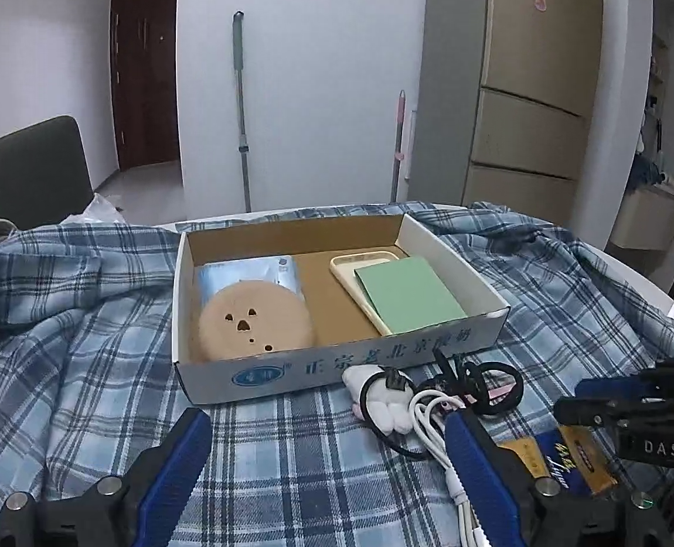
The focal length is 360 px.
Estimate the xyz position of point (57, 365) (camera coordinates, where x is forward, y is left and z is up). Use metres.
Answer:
(0.205, 0.211, -0.062)

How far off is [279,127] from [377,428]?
1.330 m

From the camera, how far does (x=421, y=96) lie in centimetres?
132.2

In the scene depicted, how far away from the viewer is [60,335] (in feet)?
0.734

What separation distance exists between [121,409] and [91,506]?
0.171m

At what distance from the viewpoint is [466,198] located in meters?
1.108

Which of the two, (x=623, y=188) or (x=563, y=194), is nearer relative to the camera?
(x=563, y=194)

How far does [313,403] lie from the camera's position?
21.9 cm

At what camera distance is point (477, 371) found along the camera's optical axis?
0.220 meters

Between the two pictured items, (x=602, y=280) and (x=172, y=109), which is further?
(x=172, y=109)

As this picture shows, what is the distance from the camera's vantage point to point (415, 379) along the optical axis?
24.3 cm

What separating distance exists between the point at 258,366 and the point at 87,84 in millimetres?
3712

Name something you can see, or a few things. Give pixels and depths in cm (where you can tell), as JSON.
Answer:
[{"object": "cardboard box", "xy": [335, 369], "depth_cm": 22.2}, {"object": "dark chair", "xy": [30, 173]}, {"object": "cream phone case", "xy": [358, 263]}, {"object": "blue tissue pack", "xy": [247, 275], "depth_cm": 27.9}, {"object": "green wallet", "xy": [408, 296], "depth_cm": 30.4}, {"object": "blue plaid cloth", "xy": [36, 389], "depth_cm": 17.4}]

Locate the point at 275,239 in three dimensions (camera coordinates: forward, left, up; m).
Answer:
(0.362, 0.062, 0.035)

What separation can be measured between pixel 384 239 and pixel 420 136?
1.148m

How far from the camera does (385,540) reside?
142 millimetres

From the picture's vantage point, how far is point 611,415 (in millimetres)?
137

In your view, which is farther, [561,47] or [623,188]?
[623,188]
